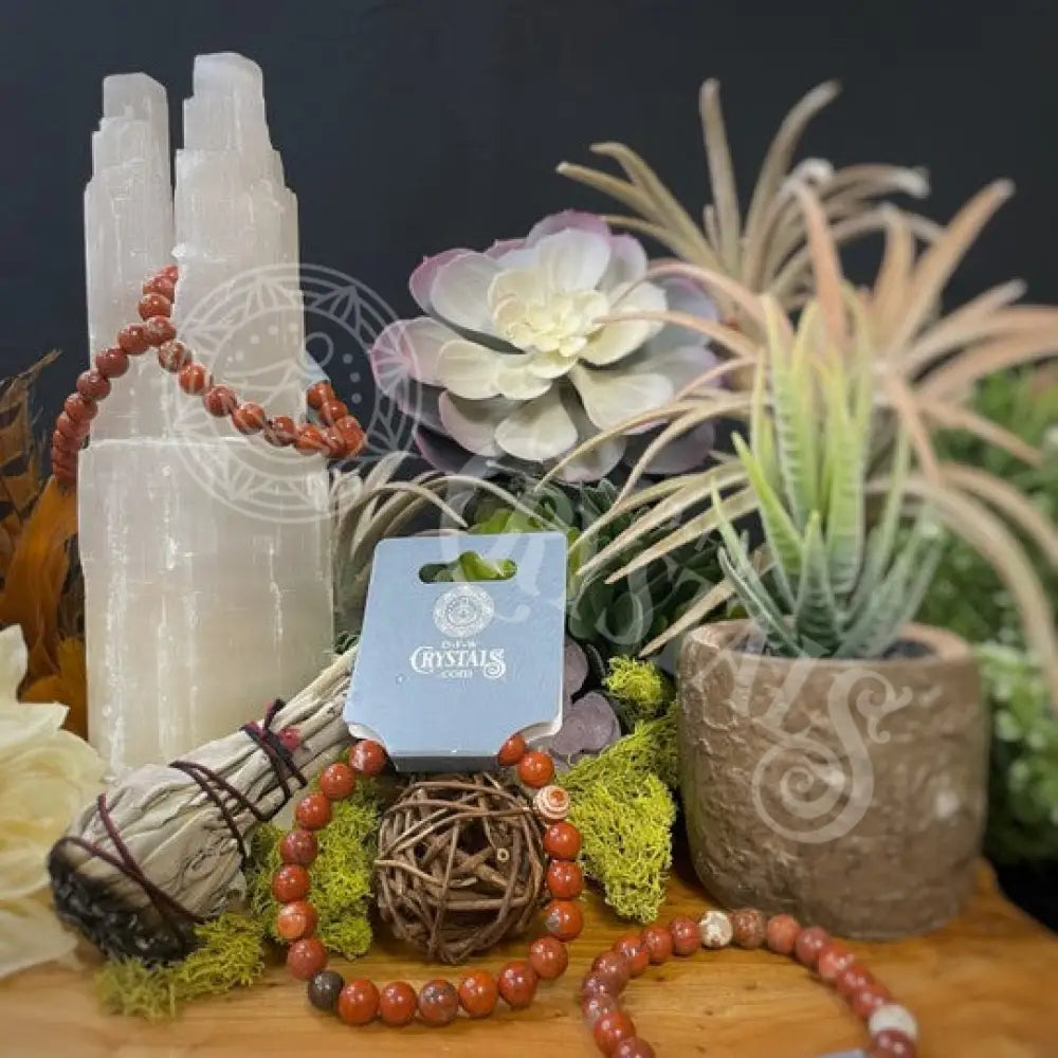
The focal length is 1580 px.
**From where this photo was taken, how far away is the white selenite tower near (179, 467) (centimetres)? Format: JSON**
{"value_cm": 39.7}

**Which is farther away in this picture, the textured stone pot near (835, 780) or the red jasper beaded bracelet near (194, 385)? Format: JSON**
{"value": "red jasper beaded bracelet"}

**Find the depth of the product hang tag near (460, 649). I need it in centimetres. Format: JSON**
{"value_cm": 37.9}

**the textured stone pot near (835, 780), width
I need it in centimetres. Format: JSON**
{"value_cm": 7.0}

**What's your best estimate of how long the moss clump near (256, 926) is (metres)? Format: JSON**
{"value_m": 0.072}

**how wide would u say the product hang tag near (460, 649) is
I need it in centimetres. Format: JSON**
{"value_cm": 5.3}

